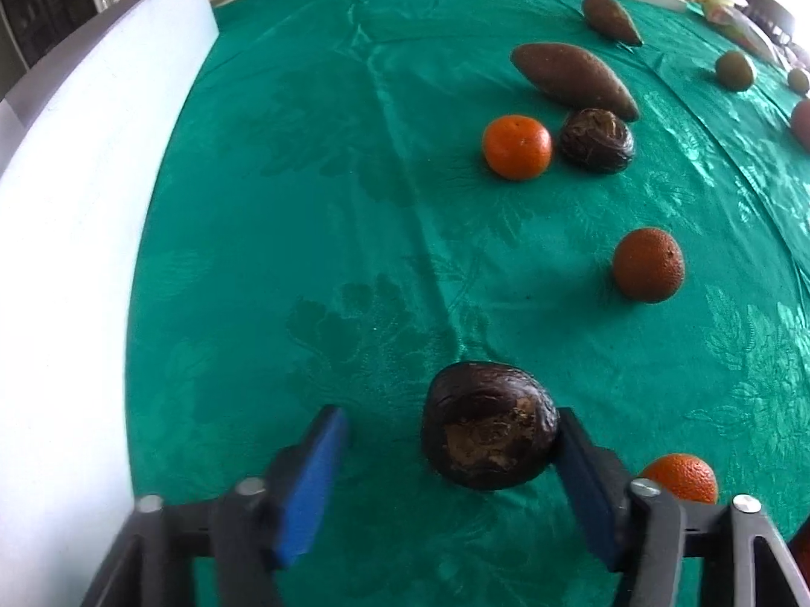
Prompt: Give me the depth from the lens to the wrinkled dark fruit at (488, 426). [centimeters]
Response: 10.0

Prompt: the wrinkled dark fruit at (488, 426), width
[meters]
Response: 0.040

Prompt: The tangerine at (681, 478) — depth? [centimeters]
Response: 9.8

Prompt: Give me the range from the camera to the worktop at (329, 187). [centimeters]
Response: 16.5

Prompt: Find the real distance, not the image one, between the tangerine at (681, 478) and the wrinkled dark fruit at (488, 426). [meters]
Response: 0.071

